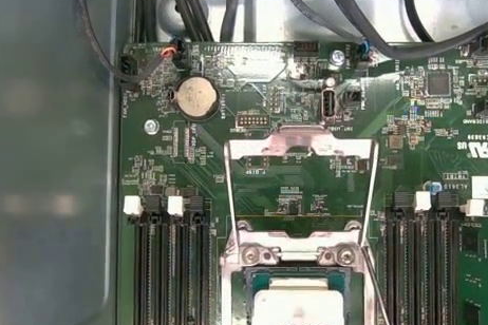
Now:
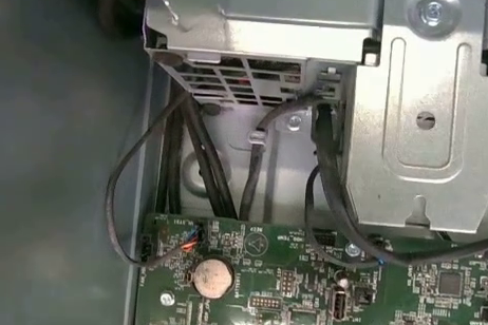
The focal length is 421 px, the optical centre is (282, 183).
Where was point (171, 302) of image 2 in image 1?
[156, 128]
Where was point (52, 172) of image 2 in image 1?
out of view
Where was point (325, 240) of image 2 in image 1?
[310, 50]
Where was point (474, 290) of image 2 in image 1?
[464, 88]
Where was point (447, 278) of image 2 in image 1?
[435, 78]
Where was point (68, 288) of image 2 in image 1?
[40, 44]
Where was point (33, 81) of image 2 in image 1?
out of view
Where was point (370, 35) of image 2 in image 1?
out of view
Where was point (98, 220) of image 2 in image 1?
[70, 2]
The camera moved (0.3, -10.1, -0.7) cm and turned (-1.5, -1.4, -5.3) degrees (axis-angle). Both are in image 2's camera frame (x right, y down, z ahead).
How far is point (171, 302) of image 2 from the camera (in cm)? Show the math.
In image 1: (156, 128)
Lens distortion: small
Without the rotation = (156, 128) rotated by (1.5, 1.4, 5.3) degrees = (173, 106)
Parallax in y = 106 - 302 = -196 px
Pixels from centre = 106 - 183 = -77 px
Depth = (focal length * move down - pixels from centre * move ahead) / parallax = (421 * (-10.1) - (-77) * (-0.7)) / (-196) = (-4252.1 - 53.9) / (-196) = -4306 / (-196) = 22.0 cm
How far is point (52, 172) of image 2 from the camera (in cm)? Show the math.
In image 1: out of view, so can't triangulate
Depth by eye: about 13.7 cm
